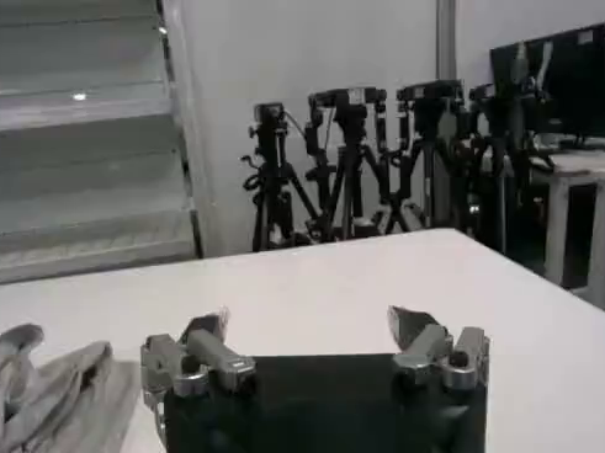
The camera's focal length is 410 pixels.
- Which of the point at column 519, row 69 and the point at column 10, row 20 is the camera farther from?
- The point at column 519, row 69.
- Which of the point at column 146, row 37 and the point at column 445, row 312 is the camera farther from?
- The point at column 146, row 37.
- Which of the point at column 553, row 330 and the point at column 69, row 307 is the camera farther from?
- The point at column 69, row 307.
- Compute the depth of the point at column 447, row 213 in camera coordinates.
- 4.4 ft.
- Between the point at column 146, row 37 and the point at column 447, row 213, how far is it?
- 3.8 ft.
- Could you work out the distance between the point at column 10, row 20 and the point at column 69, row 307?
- 3.7 ft.
